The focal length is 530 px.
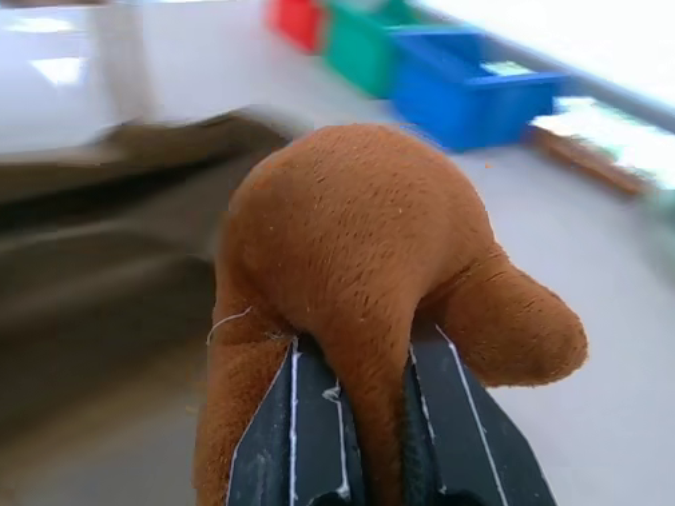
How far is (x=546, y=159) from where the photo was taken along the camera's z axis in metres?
0.524

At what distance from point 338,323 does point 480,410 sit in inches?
0.89

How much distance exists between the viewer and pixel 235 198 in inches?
4.03

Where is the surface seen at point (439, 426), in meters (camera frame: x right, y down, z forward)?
(0.012, 0.021, 0.064)

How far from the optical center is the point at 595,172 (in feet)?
1.692

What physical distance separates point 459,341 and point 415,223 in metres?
0.031

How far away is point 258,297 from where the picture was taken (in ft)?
0.321

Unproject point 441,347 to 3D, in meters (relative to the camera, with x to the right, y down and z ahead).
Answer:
(0.017, 0.015, 0.085)

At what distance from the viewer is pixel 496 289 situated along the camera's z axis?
0.104m

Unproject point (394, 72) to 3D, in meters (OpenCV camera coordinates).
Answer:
(0.061, -0.192, 0.574)

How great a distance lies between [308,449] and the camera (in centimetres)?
6.1

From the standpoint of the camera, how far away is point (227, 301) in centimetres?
10.4

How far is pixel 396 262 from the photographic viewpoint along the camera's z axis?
3.24 inches

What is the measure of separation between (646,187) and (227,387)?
1.696 ft

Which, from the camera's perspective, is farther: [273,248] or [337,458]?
[273,248]

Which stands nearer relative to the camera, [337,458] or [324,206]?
[337,458]

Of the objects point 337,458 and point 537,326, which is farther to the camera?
point 537,326

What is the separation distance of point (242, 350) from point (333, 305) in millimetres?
29

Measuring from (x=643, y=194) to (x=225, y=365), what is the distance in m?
0.497

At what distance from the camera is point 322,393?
70mm
